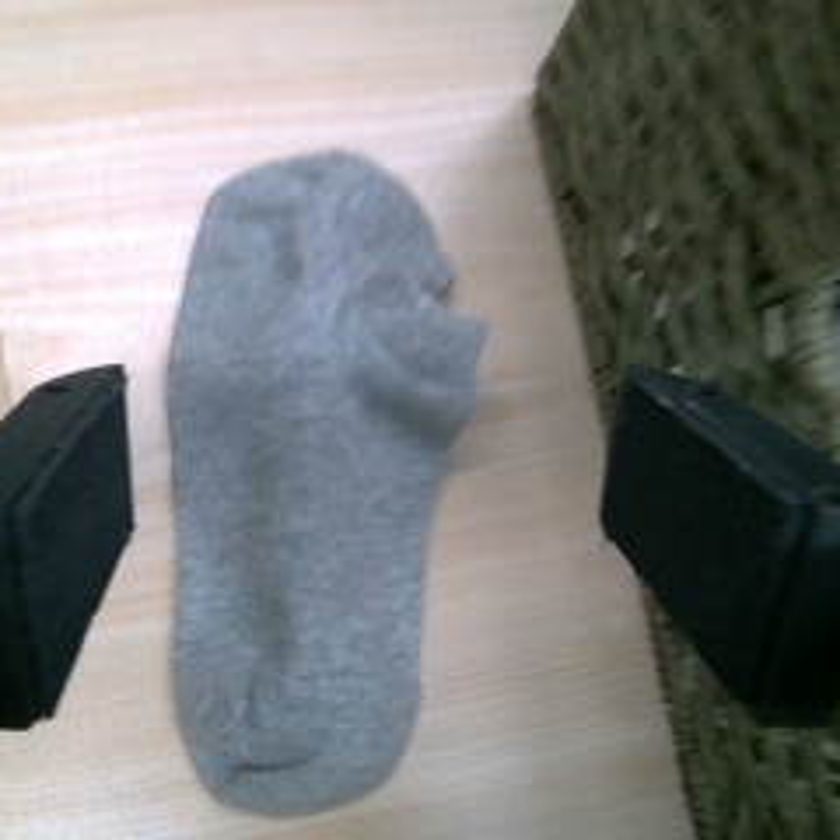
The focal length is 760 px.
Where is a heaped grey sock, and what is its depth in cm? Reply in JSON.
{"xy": [323, 351], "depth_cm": 16.7}
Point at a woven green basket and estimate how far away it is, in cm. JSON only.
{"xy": [761, 145], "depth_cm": 12.6}
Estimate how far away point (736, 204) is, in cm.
13.5
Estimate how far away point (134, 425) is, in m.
0.186
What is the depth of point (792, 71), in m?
0.117
